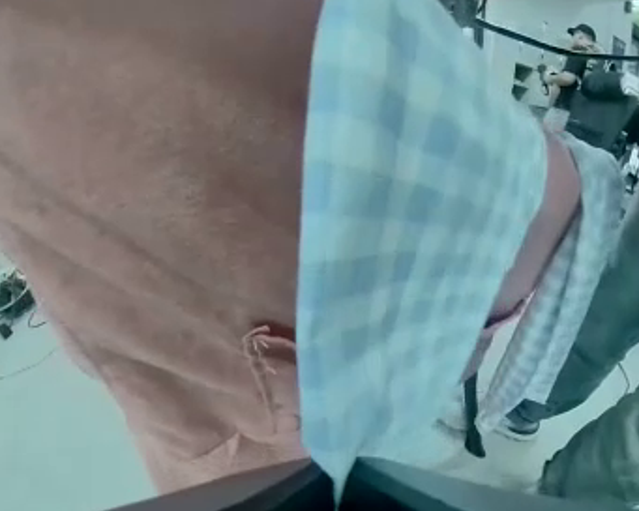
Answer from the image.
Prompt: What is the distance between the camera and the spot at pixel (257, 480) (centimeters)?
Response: 6.9 cm

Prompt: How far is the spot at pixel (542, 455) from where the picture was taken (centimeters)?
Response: 46.7 cm

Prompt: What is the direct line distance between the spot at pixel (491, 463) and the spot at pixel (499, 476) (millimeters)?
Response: 37 mm

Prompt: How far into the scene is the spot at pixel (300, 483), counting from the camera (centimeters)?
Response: 7.1 cm

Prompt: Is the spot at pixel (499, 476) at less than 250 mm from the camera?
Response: Nope

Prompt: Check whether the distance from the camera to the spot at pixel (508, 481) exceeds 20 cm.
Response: Yep

